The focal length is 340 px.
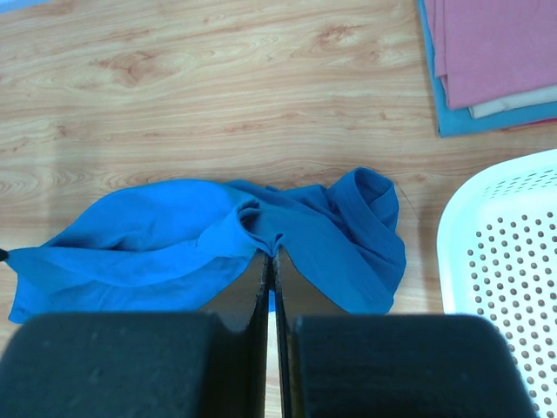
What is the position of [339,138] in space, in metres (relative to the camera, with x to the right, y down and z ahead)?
(0.078, -0.082, 0.404)

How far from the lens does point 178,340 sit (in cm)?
3.3

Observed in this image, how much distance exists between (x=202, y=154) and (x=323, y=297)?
1.323ft

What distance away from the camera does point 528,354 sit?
0.32 meters

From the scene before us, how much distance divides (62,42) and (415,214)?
63.3 centimetres

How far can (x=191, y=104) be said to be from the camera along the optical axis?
478mm

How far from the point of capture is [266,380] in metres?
0.08

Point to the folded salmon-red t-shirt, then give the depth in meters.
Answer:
(496, 43), 0.298 meters

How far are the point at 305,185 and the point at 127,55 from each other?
36.1 centimetres

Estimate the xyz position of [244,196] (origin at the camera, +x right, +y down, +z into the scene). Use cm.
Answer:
(-3.4, -1.3, 38.4)

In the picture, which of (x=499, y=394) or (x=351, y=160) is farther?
(x=351, y=160)

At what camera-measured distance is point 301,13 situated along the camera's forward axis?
435 mm

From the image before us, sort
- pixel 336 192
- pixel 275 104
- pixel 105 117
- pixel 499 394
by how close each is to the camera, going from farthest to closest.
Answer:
pixel 105 117
pixel 275 104
pixel 336 192
pixel 499 394

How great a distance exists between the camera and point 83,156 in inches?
21.13

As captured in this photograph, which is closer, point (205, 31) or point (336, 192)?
point (336, 192)

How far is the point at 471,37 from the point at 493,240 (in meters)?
0.20

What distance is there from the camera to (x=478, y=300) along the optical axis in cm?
33.8

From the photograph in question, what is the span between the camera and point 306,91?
42.3cm
